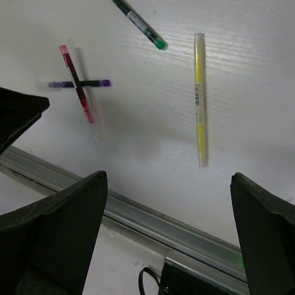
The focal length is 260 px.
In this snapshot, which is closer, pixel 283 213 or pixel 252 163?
pixel 283 213

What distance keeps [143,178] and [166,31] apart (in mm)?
194

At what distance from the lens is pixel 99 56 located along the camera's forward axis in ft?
1.17

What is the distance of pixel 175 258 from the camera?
372mm

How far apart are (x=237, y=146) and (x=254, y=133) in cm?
2.4

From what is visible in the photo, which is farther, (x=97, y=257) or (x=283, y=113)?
(x=97, y=257)

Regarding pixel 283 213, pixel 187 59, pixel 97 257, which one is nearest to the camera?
pixel 283 213

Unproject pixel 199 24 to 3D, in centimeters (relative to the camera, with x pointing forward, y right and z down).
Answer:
(27.5, 5.6, -13.4)

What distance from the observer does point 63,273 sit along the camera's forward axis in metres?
0.10

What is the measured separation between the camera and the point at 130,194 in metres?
0.39

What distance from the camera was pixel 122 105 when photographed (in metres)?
0.36

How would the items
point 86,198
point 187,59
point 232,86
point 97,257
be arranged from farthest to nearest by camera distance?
1. point 97,257
2. point 187,59
3. point 232,86
4. point 86,198

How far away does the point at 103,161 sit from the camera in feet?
1.32

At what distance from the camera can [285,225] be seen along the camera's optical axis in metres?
0.07

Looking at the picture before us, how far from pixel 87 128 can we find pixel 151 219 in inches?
6.52

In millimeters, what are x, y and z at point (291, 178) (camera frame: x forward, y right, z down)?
(262, 153, 33)

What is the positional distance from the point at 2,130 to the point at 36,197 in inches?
9.69

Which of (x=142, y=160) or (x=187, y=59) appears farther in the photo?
(x=142, y=160)

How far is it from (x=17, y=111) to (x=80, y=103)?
102 millimetres

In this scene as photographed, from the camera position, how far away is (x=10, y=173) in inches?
21.46

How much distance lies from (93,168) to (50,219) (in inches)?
13.14

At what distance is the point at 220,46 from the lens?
26.9cm

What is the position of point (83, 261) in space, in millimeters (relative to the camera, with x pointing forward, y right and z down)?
(119, -28, 50)
